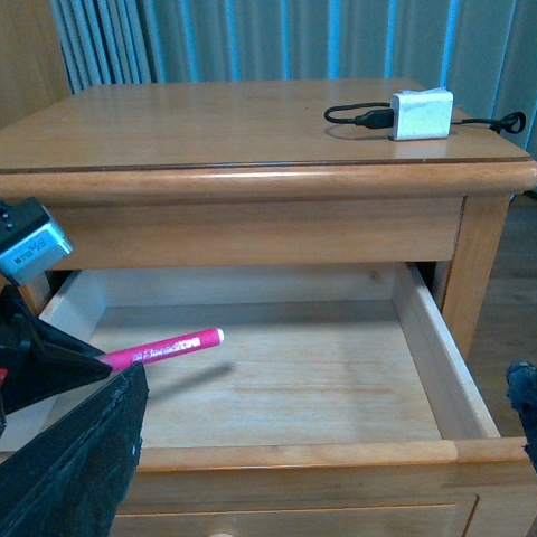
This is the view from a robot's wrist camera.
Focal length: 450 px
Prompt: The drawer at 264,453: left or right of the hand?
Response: Left.

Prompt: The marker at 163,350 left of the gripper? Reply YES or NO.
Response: YES.

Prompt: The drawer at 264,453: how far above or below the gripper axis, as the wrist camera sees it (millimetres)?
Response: Down 127 mm.

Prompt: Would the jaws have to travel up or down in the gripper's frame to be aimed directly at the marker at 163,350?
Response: Down.

